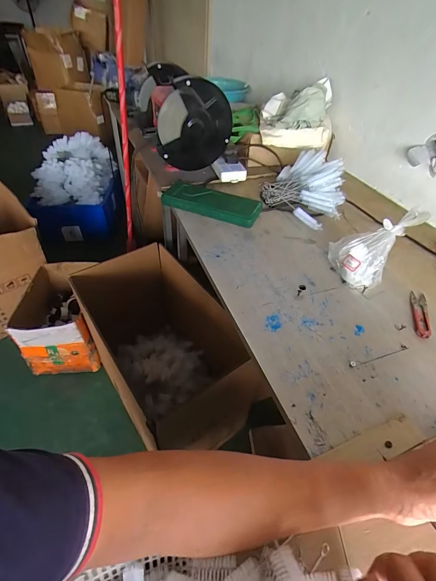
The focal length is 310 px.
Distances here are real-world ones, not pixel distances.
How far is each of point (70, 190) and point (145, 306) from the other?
1040mm

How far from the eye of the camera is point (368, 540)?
315mm

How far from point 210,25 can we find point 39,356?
6.472 feet

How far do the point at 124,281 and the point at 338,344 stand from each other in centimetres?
77.2

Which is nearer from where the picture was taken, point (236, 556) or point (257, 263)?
point (236, 556)

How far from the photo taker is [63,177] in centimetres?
178.3

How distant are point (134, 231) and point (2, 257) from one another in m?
0.72

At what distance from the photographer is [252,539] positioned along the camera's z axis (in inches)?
11.21

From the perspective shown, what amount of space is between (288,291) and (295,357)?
0.16 meters

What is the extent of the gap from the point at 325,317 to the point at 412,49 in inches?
30.78

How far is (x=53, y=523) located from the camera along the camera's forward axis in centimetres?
21.1

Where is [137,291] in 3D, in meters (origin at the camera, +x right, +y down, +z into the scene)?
(-0.287, 0.002, 1.105)

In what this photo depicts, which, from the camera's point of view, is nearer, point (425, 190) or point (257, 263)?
point (257, 263)

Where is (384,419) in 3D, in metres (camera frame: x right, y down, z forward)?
(0.223, 0.173, 0.415)

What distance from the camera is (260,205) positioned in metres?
0.79

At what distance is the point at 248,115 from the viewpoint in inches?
40.93

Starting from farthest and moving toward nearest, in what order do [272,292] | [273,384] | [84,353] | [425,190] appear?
[84,353] → [425,190] → [272,292] → [273,384]

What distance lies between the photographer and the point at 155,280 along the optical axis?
1094mm

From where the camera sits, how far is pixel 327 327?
1.765 feet

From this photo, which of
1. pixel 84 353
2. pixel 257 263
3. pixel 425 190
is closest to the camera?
pixel 257 263

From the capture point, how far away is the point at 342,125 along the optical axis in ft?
3.38

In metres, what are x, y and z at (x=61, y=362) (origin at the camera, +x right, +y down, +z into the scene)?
(-0.593, 0.272, 1.176)

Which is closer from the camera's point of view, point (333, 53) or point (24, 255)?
point (333, 53)
